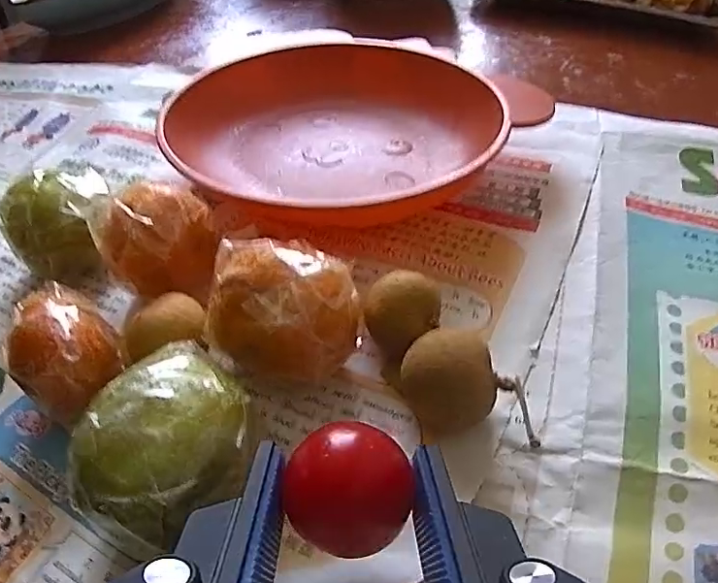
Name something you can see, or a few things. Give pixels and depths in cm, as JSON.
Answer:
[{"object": "small red tomato", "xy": [347, 489], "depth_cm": 10.5}, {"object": "orange plate", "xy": [336, 143], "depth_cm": 26.1}]

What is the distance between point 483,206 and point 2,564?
207 mm

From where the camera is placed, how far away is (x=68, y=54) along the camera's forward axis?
1.396ft

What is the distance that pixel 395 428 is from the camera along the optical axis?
0.160m

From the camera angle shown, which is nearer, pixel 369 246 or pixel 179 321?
pixel 179 321

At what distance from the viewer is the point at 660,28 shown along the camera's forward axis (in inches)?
14.15

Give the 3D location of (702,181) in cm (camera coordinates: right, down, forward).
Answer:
(14.9, -4.9, 22.5)

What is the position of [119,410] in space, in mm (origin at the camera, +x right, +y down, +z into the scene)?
(-54, 27, 126)

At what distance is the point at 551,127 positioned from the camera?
25.8 cm

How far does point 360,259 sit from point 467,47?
0.670 feet

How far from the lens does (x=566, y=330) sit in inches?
7.04

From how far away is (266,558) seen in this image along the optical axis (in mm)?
88

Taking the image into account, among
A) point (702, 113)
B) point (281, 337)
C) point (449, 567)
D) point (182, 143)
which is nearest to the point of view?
point (449, 567)

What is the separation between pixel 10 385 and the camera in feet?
0.601

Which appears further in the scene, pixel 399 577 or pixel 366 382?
pixel 366 382

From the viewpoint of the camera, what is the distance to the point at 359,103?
11.15 inches

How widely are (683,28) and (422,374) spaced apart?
0.368m

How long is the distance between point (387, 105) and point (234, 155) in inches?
3.05
